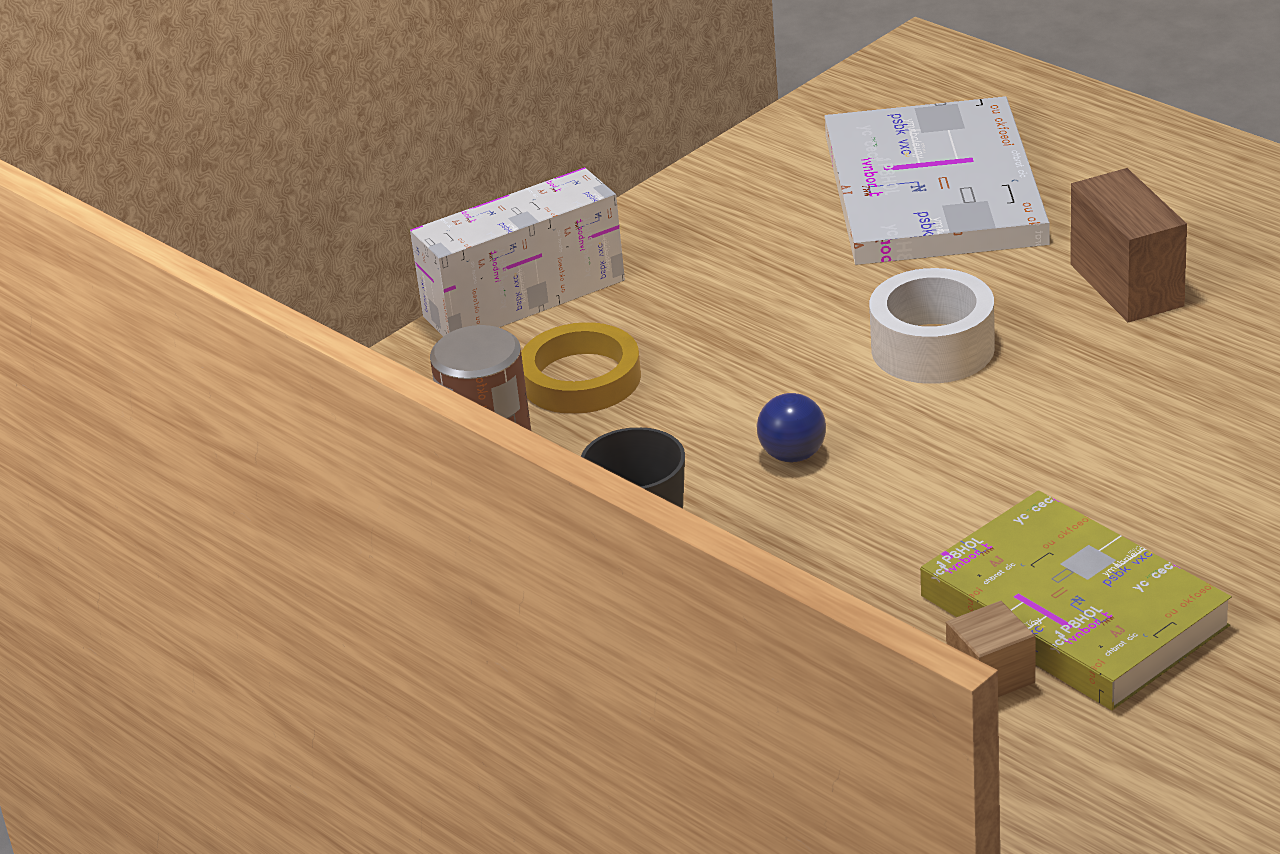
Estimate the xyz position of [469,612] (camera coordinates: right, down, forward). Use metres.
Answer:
(-0.101, 0.110, 1.717)

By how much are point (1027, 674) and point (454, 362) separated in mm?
537

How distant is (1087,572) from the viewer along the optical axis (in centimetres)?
217.4

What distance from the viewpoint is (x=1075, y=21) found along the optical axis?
167.32 inches

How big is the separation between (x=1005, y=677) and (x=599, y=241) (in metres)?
0.660

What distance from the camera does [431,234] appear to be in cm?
252.6

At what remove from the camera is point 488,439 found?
1608 mm

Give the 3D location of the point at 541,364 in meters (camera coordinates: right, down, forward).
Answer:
(-0.085, -0.054, 2.500)

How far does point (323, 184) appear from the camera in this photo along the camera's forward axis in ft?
8.995

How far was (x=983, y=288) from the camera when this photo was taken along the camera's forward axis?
2.464m

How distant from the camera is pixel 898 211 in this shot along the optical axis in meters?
2.620

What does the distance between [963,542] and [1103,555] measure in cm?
10.7

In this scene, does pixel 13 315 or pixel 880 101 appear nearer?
pixel 13 315

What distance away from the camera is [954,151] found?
2698 mm

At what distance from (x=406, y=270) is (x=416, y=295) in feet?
0.113

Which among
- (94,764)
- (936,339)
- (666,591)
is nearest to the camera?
(666,591)

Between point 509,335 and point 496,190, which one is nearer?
point 509,335
